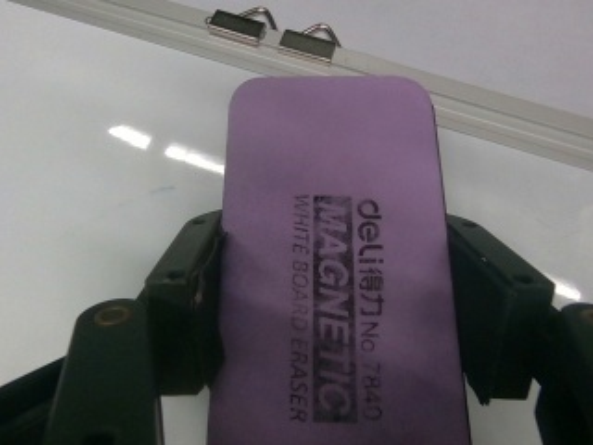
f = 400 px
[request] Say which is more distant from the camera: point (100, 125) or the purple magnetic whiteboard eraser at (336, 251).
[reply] Point (100, 125) is further away.
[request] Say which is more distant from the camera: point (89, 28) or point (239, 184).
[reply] Point (89, 28) is further away.
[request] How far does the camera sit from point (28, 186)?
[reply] 12.1 centimeters from the camera.
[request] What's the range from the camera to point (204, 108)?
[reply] 13.0 centimeters.
